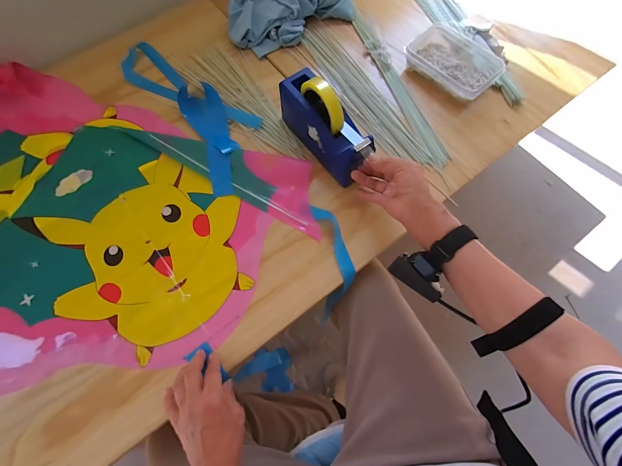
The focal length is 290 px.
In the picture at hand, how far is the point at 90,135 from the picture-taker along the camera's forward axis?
0.585 m

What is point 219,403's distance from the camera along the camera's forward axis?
370mm

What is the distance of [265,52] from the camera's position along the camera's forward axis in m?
0.659

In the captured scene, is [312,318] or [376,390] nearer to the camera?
[376,390]

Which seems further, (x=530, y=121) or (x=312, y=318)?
(x=312, y=318)

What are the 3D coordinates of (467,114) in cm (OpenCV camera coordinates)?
(31.8, -24.1, 59.7)

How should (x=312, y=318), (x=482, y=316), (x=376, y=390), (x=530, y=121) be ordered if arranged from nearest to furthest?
1. (x=482, y=316)
2. (x=376, y=390)
3. (x=530, y=121)
4. (x=312, y=318)

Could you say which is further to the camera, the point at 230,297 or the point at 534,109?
the point at 534,109

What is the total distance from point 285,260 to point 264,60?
1.531ft

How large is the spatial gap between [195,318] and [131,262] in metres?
0.153

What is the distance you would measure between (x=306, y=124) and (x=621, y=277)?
1172 millimetres

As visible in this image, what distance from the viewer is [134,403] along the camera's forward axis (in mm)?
426

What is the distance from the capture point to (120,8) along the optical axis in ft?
3.042

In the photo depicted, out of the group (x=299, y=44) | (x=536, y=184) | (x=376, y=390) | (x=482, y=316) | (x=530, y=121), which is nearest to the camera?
(x=482, y=316)

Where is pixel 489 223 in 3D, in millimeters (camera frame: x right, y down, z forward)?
(640, -35, 1051)

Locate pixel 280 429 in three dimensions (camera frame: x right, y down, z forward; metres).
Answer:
(-0.063, 0.403, 0.601)

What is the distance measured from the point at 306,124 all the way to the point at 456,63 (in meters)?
0.353

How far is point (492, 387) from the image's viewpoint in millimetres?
472

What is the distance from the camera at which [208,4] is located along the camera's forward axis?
729mm

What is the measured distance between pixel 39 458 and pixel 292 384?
0.593 metres

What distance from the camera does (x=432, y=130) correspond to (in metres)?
0.582

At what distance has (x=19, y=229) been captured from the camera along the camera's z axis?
0.530m

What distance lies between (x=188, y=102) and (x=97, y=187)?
0.242 metres
